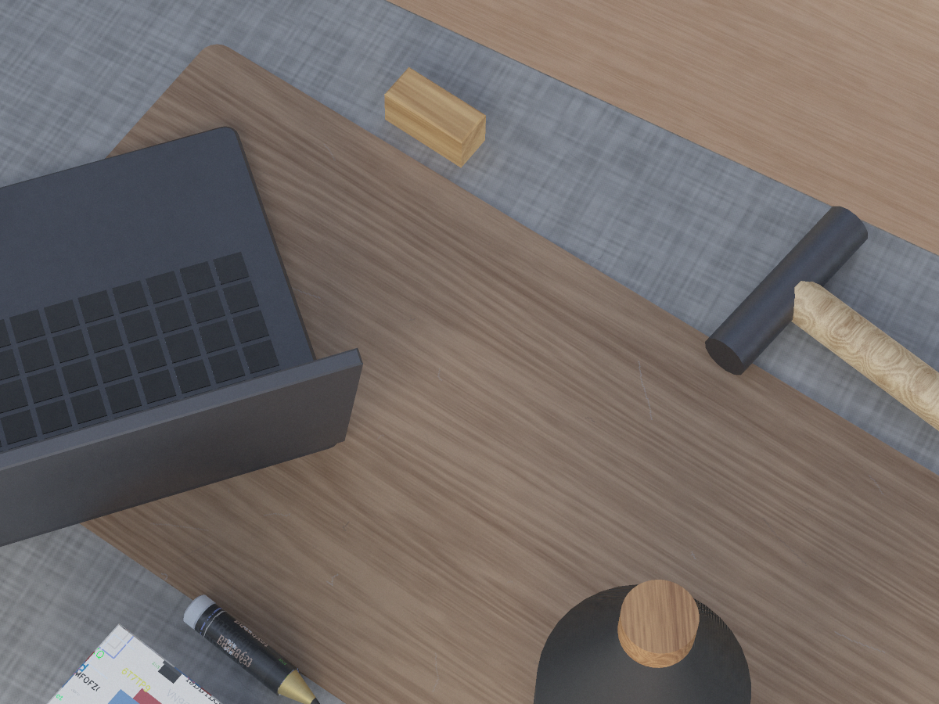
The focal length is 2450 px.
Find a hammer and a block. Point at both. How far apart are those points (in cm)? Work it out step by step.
Hammer: pixel (825, 318), depth ≈ 131.7 cm
Block: pixel (435, 116), depth ≈ 136.9 cm
Offset in the image plane ≈ 23.9 cm
Depth offset = 136.9 - 131.7 = 5.2 cm
Distance = √(offset in the image plane² + depth offset²) = √(23.9² + 5.2²) = 24.5 cm
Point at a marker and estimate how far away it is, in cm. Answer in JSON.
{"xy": [247, 650], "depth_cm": 123.5}
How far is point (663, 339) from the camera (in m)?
1.34
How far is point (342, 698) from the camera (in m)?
1.24
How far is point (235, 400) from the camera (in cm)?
110.8
